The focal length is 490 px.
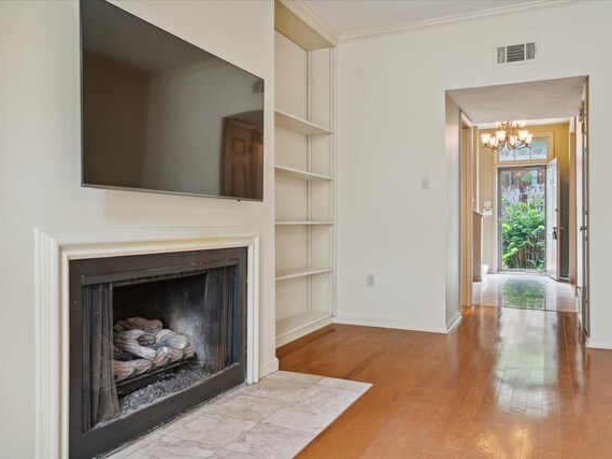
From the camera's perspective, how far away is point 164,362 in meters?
2.49

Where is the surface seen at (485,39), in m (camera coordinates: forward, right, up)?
(4.07, 1.52, 1.61)

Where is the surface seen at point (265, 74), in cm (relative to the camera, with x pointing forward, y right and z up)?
(315, -26, 100)

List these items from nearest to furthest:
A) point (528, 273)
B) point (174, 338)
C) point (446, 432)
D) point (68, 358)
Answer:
point (68, 358) → point (446, 432) → point (174, 338) → point (528, 273)

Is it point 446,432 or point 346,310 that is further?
point 346,310

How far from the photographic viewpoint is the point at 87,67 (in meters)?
1.77

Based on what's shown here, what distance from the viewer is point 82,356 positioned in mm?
1880

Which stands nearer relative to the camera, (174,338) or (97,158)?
(97,158)

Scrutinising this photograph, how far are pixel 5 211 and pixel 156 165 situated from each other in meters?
0.61

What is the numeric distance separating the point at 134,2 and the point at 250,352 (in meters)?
1.90

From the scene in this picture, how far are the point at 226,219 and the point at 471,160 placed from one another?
4016 millimetres

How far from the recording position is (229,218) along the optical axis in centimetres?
277

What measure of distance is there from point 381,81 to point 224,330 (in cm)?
286

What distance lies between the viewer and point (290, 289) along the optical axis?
4.38 m

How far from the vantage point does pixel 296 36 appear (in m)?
4.28

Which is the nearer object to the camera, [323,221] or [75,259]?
[75,259]

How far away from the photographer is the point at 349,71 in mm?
4626

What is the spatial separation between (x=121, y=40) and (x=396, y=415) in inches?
82.4

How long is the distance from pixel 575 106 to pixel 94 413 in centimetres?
494

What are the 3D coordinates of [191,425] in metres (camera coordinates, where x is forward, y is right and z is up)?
(2.29, -0.53, -0.91)

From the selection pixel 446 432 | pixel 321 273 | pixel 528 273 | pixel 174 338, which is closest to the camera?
pixel 446 432

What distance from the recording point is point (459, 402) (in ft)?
8.45

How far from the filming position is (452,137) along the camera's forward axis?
4.52m
